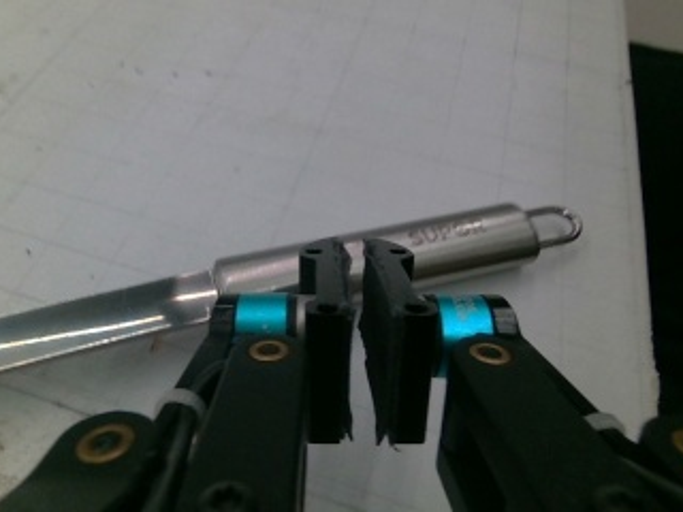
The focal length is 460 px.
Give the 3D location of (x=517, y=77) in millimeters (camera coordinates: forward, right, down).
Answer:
(231, 85, -87)

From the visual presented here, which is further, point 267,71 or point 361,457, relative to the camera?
point 267,71

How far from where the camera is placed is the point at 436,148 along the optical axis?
19.9 cm

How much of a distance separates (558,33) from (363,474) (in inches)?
9.75

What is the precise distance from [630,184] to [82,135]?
8.91 inches

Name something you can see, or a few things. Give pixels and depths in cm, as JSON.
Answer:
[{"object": "spatula", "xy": [451, 242], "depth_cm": 15.5}]

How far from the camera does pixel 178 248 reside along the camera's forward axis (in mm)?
159

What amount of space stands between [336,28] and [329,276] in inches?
7.82

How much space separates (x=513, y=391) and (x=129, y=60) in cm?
22.5

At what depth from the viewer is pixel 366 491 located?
12.5 centimetres

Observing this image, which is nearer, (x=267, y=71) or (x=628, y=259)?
(x=628, y=259)

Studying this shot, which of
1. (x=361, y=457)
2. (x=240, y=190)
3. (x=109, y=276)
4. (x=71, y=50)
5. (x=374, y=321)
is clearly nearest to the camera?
(x=374, y=321)

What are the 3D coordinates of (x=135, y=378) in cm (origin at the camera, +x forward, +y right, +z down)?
(13.3, -6.1, 3.6)

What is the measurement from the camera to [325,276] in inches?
3.36

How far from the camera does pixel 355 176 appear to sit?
0.19m

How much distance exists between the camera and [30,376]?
12.9 centimetres

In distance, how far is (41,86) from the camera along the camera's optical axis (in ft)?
0.65

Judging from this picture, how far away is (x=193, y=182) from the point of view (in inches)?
6.92
